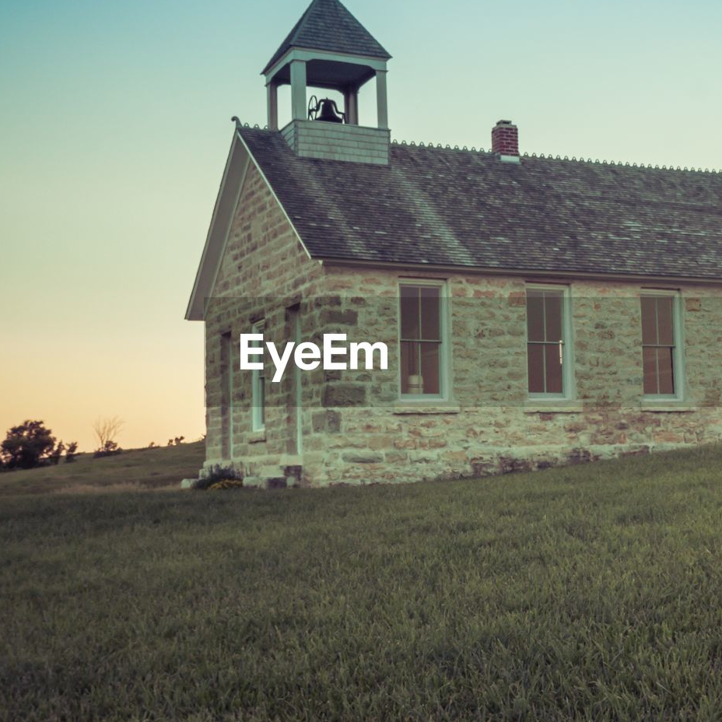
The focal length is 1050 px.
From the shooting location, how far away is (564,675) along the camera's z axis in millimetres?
5476

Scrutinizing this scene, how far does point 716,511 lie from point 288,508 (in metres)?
6.23

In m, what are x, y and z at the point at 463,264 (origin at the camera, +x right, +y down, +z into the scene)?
(1.85, -1.76, 18.92)

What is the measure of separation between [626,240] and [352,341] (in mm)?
6879

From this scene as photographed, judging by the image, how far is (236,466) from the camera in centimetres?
2206

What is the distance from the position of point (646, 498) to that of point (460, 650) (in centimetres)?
616

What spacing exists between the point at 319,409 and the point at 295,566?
884cm

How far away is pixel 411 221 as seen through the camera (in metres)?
19.9

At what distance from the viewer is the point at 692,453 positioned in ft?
55.3

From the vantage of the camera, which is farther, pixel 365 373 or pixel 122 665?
pixel 365 373

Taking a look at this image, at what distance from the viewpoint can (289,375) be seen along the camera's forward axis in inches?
775

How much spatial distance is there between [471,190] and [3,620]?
51.9 feet

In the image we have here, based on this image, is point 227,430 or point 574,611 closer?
point 574,611

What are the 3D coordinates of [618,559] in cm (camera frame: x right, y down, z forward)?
(202, 155, 822)

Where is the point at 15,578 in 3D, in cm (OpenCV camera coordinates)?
(-341, 215, 1031)

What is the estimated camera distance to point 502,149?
2426 centimetres

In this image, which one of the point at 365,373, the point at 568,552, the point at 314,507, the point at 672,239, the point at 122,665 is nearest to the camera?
the point at 122,665

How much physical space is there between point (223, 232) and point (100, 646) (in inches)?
684

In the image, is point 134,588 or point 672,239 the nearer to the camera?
point 134,588

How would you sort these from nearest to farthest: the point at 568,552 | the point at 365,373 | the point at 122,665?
the point at 122,665, the point at 568,552, the point at 365,373

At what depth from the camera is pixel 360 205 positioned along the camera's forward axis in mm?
19990

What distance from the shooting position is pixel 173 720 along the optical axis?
5.48m

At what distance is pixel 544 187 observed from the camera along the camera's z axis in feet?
76.5
